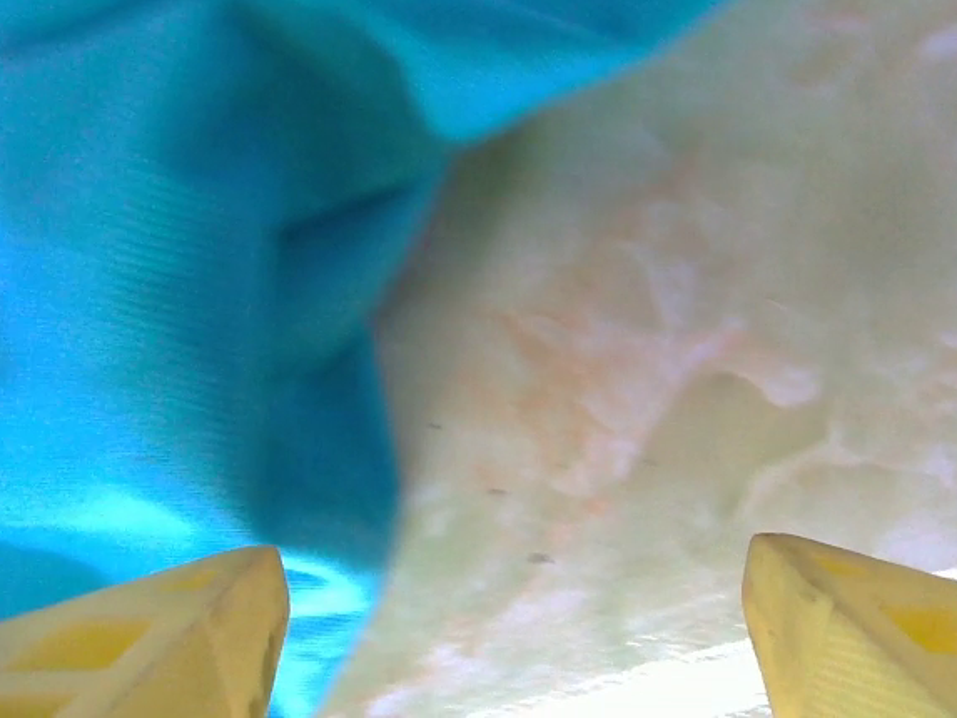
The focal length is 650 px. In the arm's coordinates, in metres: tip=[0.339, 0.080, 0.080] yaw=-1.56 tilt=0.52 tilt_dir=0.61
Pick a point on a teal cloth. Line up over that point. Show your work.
Teal cloth: pixel (157, 209)
Going straight down, the gripper lands at: (596, 466)
Gap right in the picture ≈ -0.051 m
Gap up in the picture ≈ 0.055 m
Picture right, in the arm's axes = (cos(yaw), sin(yaw)) = (cos(-1.56), sin(-1.56)) = (0.011, -1.000)
Picture up, in the arm's axes = (-sin(yaw), cos(yaw)) = (1.000, 0.011)
Move = gap right * picture right + gap up * picture up = -0.051 * (0.011, -1.000) + 0.055 * (1.000, 0.011) = (0.054, 0.052) m
New position = tip + move = (0.339, 0.080) + (0.054, 0.052) = (0.393, 0.132) m
Distance to move = sqrt(0.054^2 + 0.052^2) = 0.075 m
Already lined up (within 0.02 m)? 0.075 >= 0.02, so no
